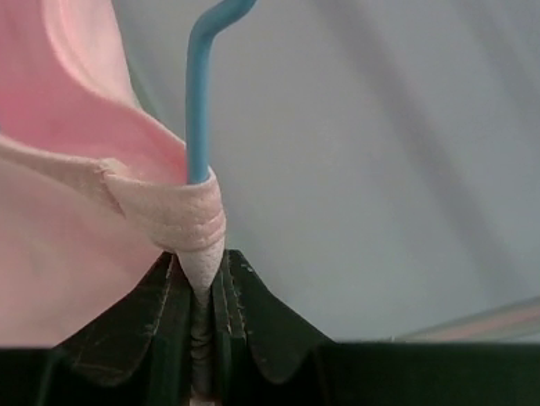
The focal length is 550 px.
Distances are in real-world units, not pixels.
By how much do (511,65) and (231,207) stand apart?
353mm

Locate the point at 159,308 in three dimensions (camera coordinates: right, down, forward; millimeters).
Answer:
(-20, 19, 96)

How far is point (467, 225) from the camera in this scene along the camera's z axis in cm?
58.2

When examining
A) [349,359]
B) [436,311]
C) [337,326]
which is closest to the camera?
[349,359]

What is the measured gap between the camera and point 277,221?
0.683m

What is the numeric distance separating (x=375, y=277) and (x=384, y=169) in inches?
5.13

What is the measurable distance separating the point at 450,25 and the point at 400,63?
56mm

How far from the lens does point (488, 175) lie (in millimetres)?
557

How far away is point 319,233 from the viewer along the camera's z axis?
26.08 inches

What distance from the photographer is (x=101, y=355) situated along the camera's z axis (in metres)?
0.074

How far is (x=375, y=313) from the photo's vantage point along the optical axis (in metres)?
0.665

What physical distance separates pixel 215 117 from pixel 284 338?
1.987 ft

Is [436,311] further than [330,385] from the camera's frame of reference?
Yes

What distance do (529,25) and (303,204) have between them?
0.291 metres

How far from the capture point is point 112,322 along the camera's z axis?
89 mm

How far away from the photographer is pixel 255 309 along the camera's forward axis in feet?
0.317

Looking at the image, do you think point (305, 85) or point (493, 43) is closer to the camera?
point (493, 43)

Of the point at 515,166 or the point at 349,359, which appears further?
the point at 515,166

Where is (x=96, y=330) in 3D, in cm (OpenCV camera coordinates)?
(-2.8, 2.0, 8.5)

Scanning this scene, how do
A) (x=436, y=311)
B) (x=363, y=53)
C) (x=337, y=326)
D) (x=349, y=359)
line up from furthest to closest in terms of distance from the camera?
1. (x=337, y=326)
2. (x=436, y=311)
3. (x=363, y=53)
4. (x=349, y=359)

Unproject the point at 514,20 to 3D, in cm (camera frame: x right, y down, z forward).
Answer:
(21.3, -16.1, 50.0)

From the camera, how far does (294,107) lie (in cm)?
62.2

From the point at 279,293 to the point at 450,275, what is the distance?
21.4 centimetres
